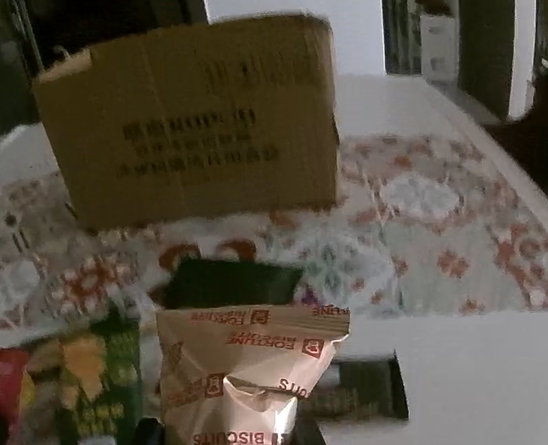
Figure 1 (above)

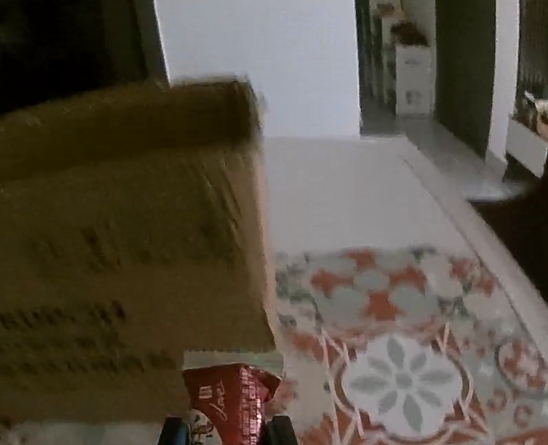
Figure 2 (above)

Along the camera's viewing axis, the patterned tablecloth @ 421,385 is 231 mm out.
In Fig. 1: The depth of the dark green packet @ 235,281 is 276 mm.
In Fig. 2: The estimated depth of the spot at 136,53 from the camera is 1340 mm.
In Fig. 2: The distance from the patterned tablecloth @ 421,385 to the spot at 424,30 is 3616 mm.
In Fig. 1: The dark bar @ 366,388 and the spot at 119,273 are 207 mm apart.
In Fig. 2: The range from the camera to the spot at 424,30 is 3166 mm.
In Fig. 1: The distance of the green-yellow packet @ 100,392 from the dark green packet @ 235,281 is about 115 mm.
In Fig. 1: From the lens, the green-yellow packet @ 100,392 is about 194 mm away.
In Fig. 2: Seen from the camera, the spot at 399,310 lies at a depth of 290 mm.
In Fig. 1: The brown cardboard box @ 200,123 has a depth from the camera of 314 mm.
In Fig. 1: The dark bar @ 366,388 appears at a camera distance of 199 mm.
